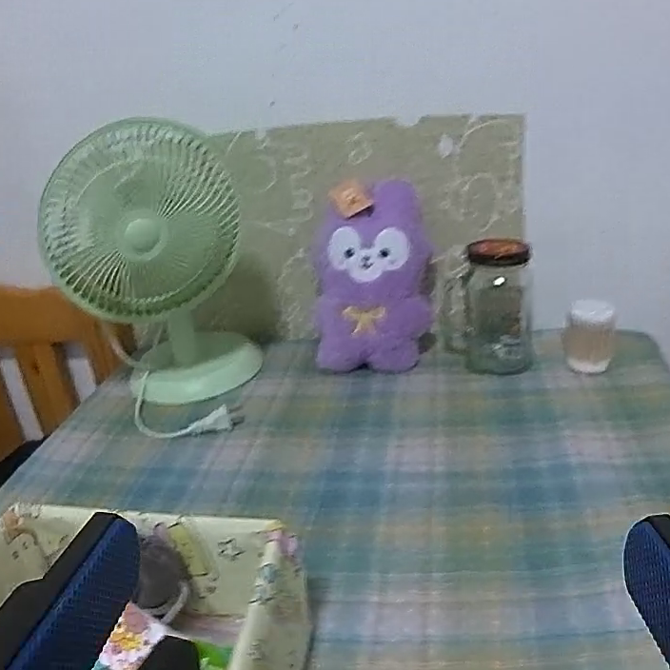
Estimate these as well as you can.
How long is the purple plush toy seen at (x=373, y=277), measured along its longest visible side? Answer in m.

About 0.224 m.

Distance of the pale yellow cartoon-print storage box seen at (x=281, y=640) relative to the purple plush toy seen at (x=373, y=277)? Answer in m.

About 0.446 m.

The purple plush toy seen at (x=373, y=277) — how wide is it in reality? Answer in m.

About 0.129 m.

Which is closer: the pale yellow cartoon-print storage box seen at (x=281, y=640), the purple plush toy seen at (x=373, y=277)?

The pale yellow cartoon-print storage box.

